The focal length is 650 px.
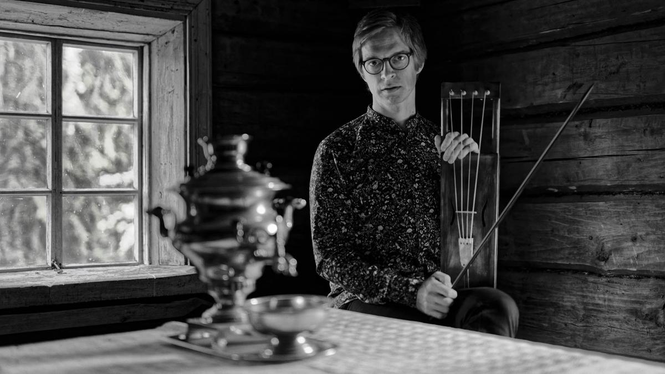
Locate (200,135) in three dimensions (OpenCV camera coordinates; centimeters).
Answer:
(-53, -21, 262)

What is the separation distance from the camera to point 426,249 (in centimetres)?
227

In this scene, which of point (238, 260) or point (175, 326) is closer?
point (238, 260)

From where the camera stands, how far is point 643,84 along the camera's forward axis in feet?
7.18

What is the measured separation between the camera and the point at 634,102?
2213mm

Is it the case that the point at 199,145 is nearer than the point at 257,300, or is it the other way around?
the point at 257,300

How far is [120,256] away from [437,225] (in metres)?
1.36

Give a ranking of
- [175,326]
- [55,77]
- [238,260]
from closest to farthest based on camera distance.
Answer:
[238,260] → [175,326] → [55,77]

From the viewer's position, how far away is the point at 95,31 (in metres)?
2.62

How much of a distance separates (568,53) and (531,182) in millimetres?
495

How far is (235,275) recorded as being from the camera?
1.23 m

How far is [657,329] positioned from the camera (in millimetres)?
2172

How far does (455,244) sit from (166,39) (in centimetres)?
144

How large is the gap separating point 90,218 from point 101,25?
78 cm

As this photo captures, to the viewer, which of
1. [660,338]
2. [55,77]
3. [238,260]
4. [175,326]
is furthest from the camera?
[55,77]

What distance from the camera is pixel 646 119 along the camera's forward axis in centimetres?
218

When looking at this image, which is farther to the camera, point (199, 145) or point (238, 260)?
point (199, 145)

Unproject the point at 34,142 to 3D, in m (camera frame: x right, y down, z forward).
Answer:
(-1.18, -0.18, 2.59)

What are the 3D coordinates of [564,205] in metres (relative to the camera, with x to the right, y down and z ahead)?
(0.86, 0.07, 2.43)

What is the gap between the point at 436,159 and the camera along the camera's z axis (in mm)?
2354

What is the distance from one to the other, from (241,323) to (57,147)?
164 centimetres

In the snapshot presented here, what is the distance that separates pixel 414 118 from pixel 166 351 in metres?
1.43

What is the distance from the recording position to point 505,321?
191 cm
